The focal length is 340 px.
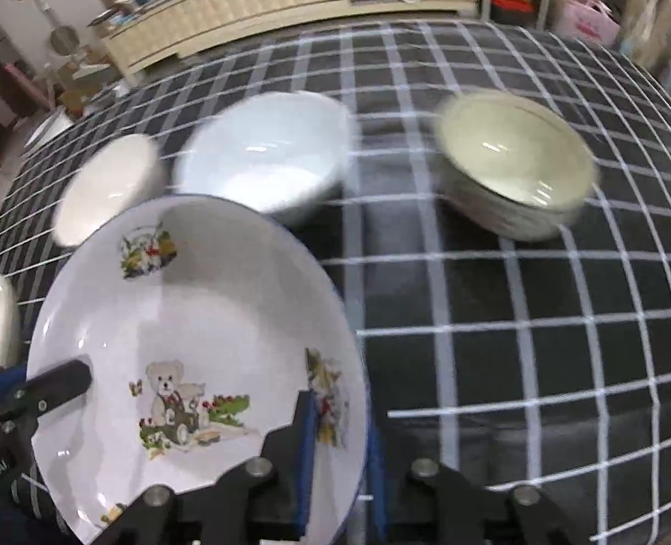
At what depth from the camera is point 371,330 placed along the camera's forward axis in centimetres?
19.1

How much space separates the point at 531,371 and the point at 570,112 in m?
0.267

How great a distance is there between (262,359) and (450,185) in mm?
135

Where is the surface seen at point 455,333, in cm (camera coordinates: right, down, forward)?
(6.8, 3.4, 18.2)

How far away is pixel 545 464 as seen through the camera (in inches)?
5.44

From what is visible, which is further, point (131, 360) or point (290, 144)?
point (290, 144)

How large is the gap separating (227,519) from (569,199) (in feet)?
0.659

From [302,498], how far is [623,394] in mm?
207

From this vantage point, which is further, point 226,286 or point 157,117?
point 157,117

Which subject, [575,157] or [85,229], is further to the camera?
[85,229]

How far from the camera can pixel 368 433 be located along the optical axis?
8.8 cm

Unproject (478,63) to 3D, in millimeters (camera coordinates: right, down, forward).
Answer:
(153, -236, 296)

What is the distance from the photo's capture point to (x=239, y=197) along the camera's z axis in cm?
23.6

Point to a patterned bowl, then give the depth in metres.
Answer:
[514,163], 0.212 metres

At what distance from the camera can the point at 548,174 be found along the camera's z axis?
19.6 centimetres

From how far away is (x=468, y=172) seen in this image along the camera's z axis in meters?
0.158

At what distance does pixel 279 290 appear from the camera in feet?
0.438

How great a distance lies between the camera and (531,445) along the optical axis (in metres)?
0.145
